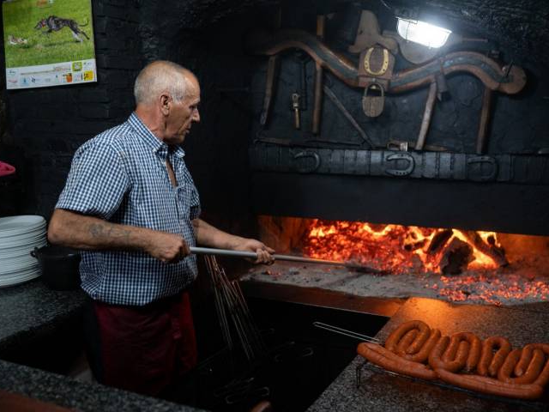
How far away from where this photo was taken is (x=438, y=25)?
3746 millimetres

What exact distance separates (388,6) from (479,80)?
3.83 ft

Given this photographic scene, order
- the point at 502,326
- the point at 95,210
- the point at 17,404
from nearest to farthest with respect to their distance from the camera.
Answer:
1. the point at 17,404
2. the point at 95,210
3. the point at 502,326

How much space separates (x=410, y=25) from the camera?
3.85 metres

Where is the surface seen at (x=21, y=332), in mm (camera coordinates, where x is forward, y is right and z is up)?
(2954, -1435, -716)

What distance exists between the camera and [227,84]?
477 centimetres

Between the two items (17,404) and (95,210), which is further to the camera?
(95,210)

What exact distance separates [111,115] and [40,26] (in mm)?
891

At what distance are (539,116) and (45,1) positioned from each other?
13.0 feet

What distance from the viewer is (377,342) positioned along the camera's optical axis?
2750 mm

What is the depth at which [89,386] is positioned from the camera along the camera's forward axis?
2152 millimetres

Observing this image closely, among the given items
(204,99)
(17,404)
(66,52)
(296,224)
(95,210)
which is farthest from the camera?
(296,224)

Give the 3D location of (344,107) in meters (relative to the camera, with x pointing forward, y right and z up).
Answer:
(4.86, 0.66, 0.92)

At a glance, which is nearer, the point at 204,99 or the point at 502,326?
the point at 502,326

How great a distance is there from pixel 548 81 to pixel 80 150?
3.62 metres

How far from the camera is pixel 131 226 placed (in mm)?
2469

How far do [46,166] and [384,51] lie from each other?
9.77 ft

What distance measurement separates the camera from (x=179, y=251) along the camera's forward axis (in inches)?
95.5

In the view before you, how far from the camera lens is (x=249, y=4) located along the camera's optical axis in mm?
3827

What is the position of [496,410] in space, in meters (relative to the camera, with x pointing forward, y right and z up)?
(2.20, 0.95, -0.88)

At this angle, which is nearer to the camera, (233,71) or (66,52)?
(66,52)

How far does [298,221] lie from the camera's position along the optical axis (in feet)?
19.3

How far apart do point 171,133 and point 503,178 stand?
2.95 m
